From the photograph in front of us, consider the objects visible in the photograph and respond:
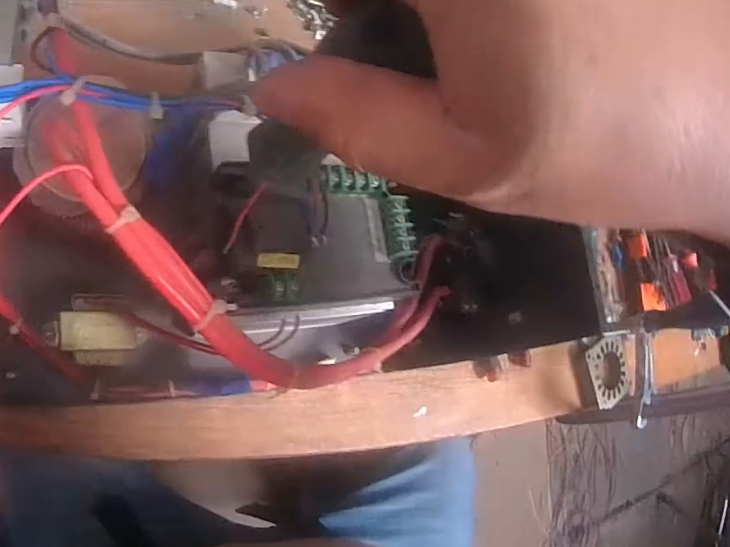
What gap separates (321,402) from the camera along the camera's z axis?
39.1 cm

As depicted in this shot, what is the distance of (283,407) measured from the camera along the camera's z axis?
0.372 m

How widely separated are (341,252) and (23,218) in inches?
7.09

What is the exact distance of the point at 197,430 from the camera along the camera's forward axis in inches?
13.45

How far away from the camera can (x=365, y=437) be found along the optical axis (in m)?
0.402

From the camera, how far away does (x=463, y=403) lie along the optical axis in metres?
0.458

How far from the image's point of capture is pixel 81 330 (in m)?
0.259

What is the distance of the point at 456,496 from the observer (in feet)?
2.069

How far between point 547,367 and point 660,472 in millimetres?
1753

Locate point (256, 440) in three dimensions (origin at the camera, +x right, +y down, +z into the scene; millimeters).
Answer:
(-71, 118, 360)

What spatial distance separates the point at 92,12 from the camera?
35.4cm

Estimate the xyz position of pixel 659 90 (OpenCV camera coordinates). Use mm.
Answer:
(51, -27, 77)

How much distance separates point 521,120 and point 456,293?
0.849 ft

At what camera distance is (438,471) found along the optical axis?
642 millimetres

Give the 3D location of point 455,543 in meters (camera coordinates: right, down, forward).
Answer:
(0.119, 0.323, 0.580)
